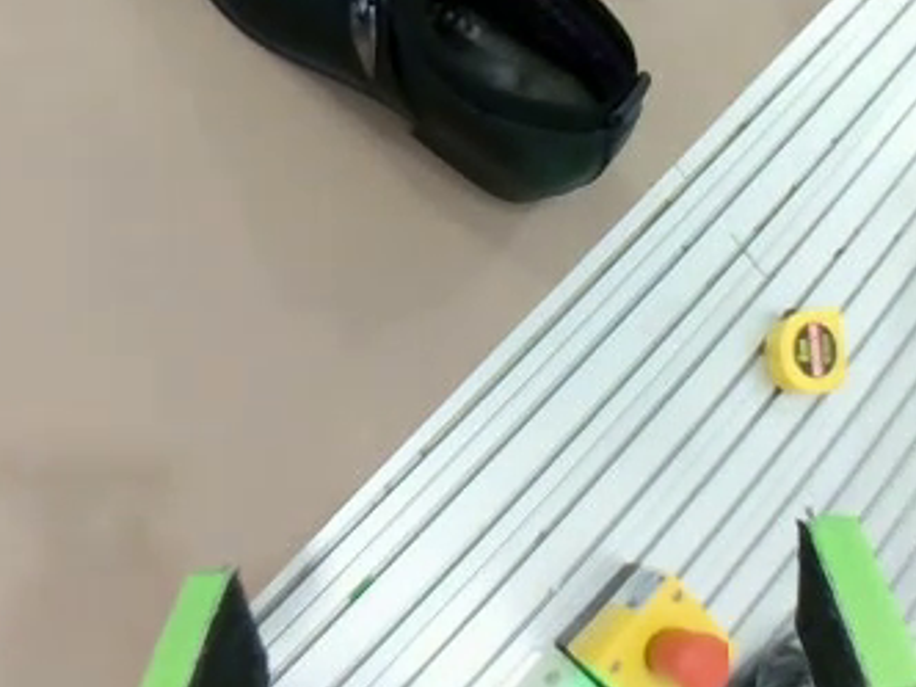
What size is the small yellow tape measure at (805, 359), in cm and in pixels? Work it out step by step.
True span ≈ 5.9 cm
Endpoints: (805, 307), (805, 393)
Span in pixels = 393 - 307 = 86 px
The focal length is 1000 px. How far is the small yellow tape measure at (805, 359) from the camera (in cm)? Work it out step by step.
Distance = focal length · true span / span in pixels = 1000 · 5.9 / 86 = 68.6 cm
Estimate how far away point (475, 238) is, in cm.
46.8
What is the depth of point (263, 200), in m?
0.43
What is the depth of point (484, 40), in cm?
43.7
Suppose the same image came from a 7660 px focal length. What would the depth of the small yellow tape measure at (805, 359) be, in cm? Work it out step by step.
Distance = focal length · true span / span in pixels = 7660 · 5.9 / 86 = 525.5 cm
